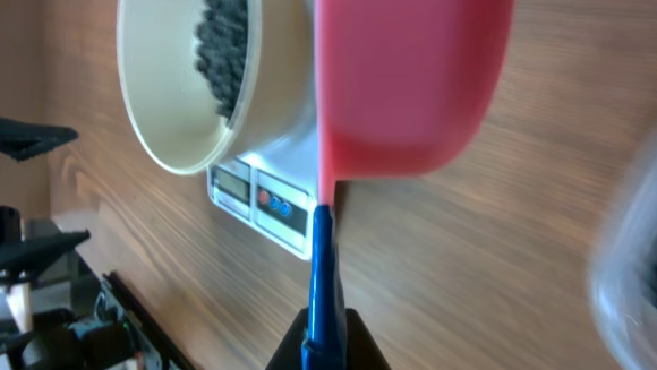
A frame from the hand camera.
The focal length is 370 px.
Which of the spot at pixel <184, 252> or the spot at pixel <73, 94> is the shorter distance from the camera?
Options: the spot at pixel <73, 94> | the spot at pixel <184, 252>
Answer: the spot at pixel <184, 252>
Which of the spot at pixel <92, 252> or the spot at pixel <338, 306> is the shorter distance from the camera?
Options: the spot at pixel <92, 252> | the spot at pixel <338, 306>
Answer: the spot at pixel <338, 306>
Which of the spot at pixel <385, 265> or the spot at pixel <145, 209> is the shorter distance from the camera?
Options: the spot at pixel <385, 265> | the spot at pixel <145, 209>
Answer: the spot at pixel <385, 265>
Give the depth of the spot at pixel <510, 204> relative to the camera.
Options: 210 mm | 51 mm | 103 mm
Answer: 210 mm
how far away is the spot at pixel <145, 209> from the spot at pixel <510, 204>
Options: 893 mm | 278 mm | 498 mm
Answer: 498 mm
